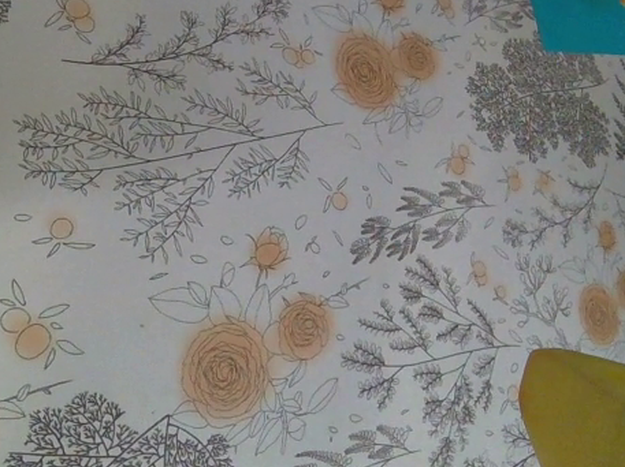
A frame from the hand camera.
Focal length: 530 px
Would a 71 mm advance of the TCP along its approach vector fall short of the paper near (253, 227)? True or false?
True.

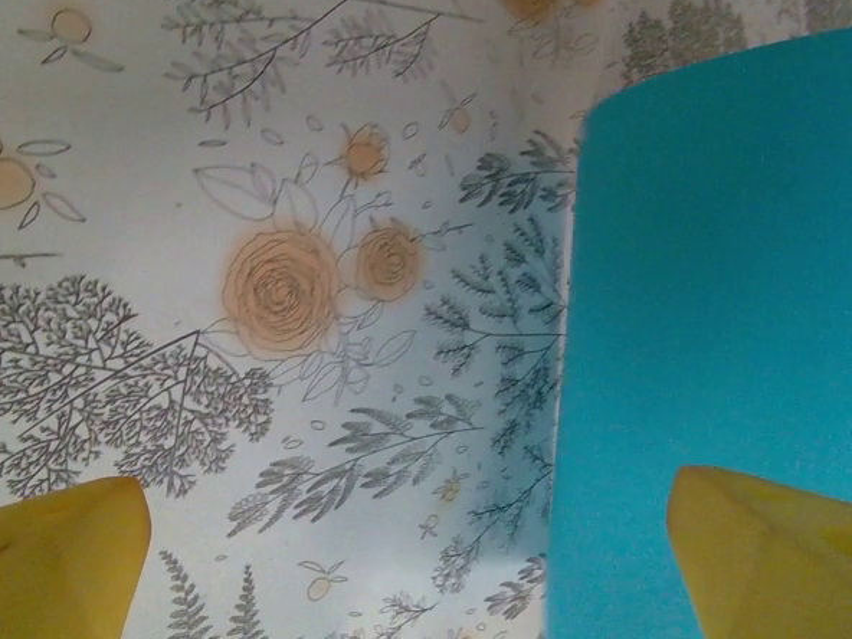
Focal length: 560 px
Would a 200 mm advance of the TCP along its approach vector fall short of the paper near (252, 193)? True or false?
False.

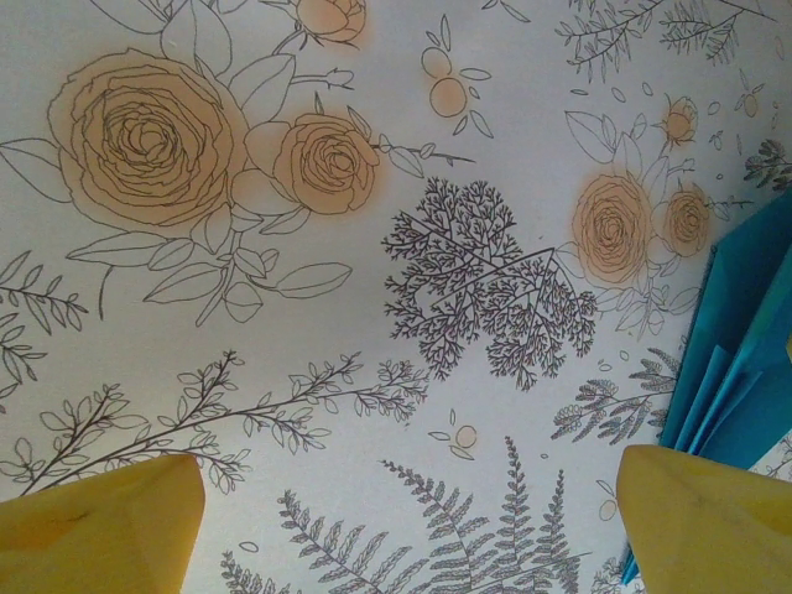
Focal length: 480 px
Would a 100 mm advance of the TCP along its approach vector fall short of the paper near (309, 191)? True or false?
False.

